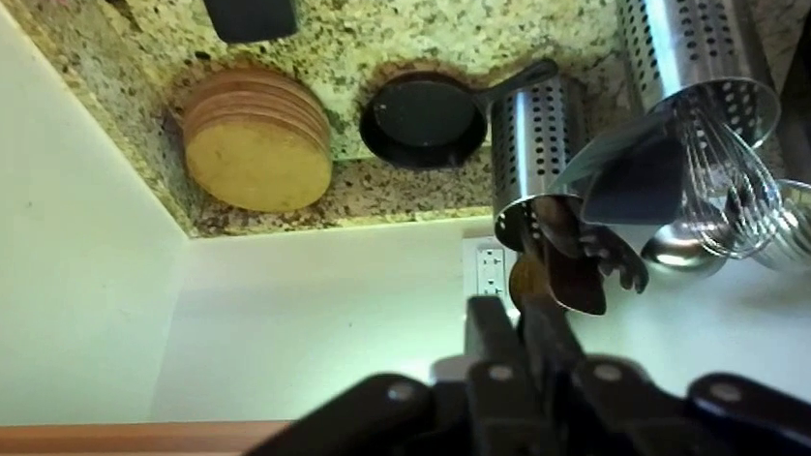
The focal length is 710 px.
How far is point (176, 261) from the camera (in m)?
0.960
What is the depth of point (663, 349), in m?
0.771
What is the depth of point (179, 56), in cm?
83.7
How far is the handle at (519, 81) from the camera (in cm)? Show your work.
Actual span: about 9.8 cm
Endpoints: (477, 104), (554, 63)
Span in pixels = sqrt((554 - 477)^2 + (104 - 63)^2) = 87 px
Depth = focal length * actual span / span in pixels = 710 * 9.8 / 87 = 80.0 cm
